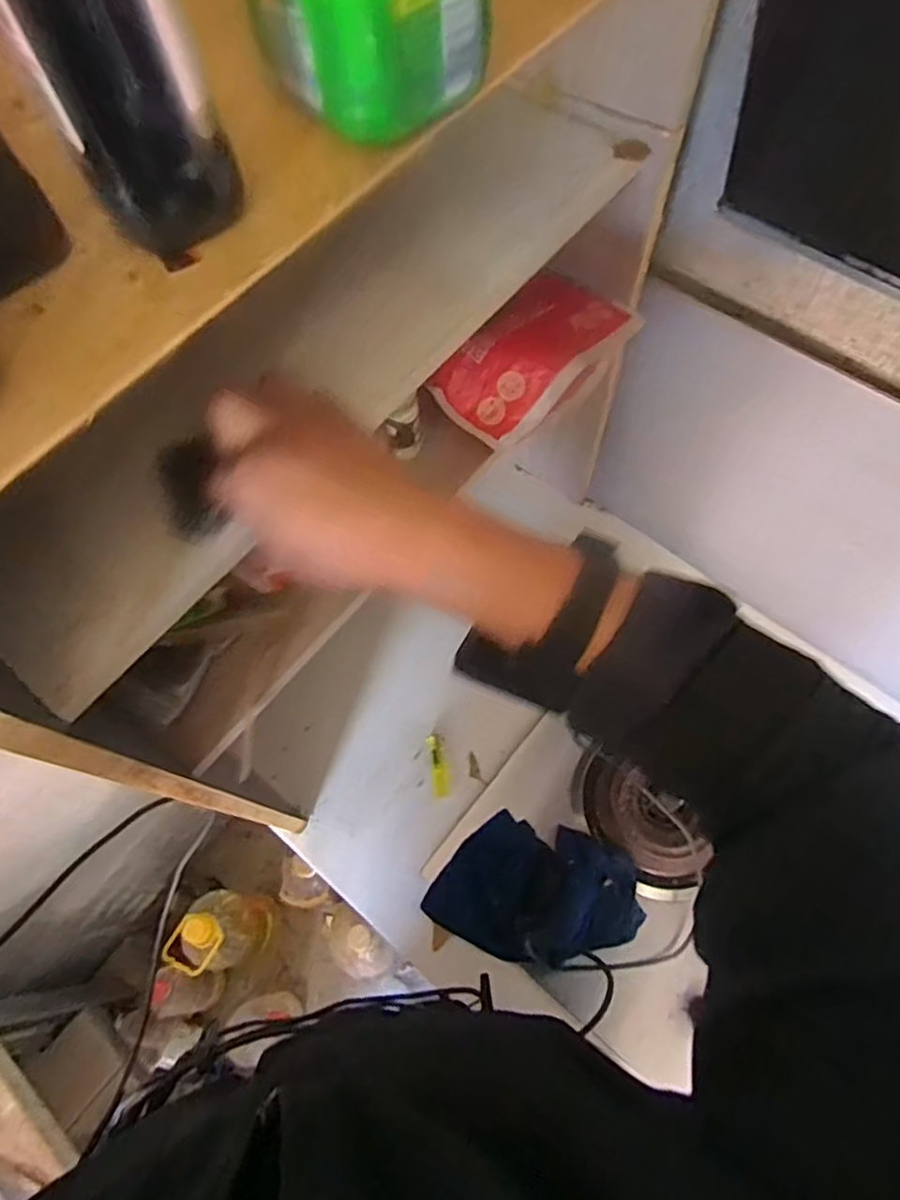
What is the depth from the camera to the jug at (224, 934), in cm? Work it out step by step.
Edges: (170, 934), (271, 933)
Actual size across the view ≈ 21.1 cm
Size in pixels = sqrt((271 - 170)^2 + (934 - 933)^2) = 101 px
Focal length ≈ 660 px
Distance = focal length * actual size / size in pixels = 660 * 21.1 / 101 = 137.9 cm
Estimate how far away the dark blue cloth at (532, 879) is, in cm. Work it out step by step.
Edges: (459, 846), (633, 939)
Actual size across the view ≈ 22.5 cm
Size in pixels = sqrt((633 - 459)^2 + (939 - 846)^2) = 197 px
Distance = focal length * actual size / size in pixels = 660 * 22.5 / 197 = 75.4 cm
